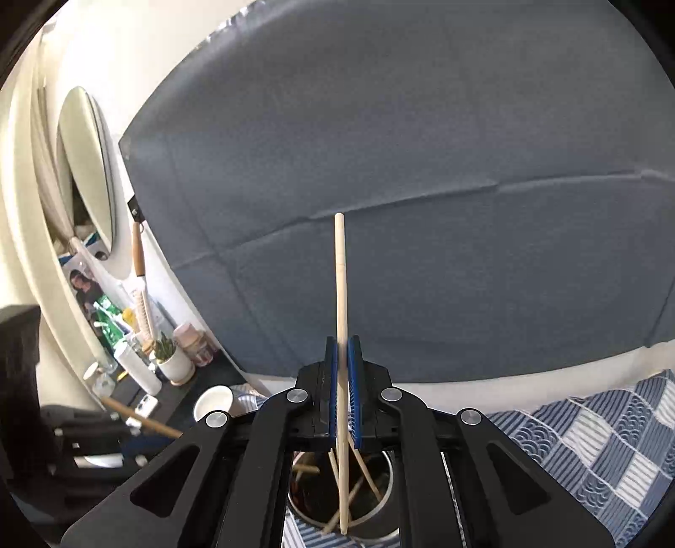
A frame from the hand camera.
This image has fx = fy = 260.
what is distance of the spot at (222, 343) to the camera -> Approximately 0.567 m.
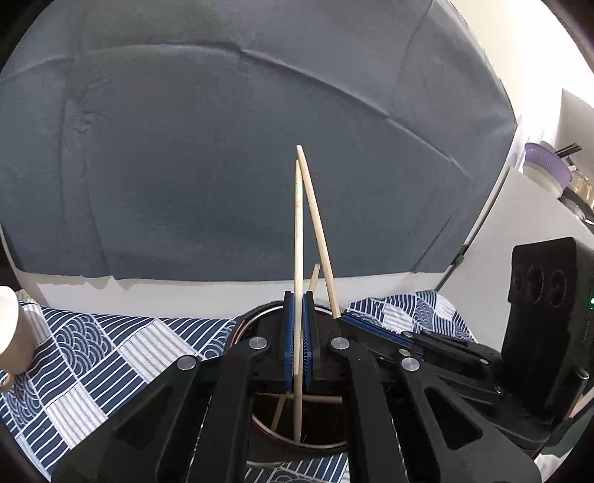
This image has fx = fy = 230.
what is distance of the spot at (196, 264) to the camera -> Approximately 0.305 m.
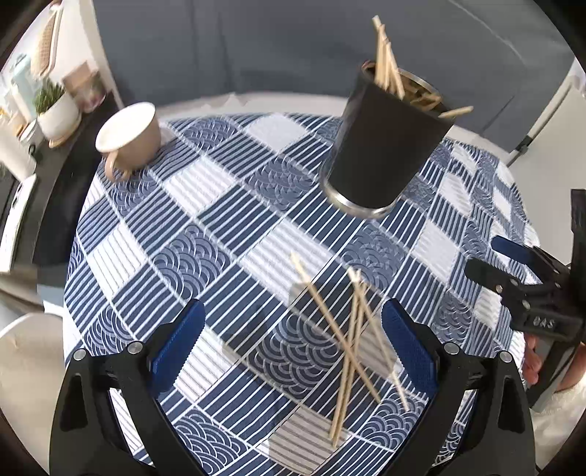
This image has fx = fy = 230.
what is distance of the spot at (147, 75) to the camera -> Approximately 0.267 m.
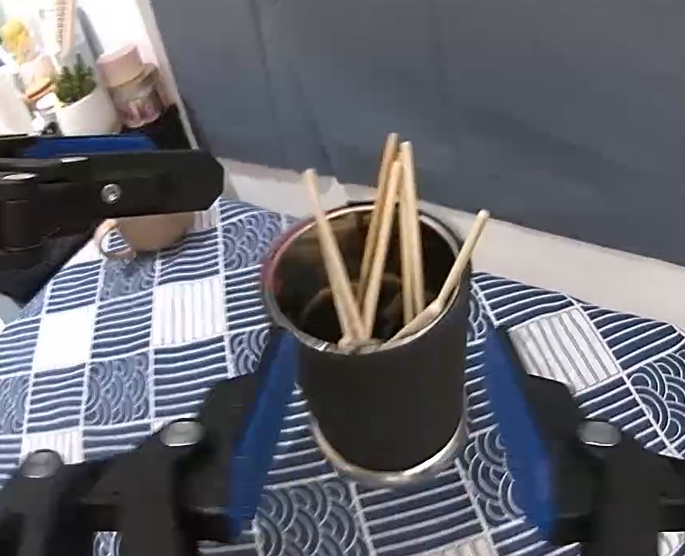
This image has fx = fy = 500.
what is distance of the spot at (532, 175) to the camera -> Approximately 0.408 m.
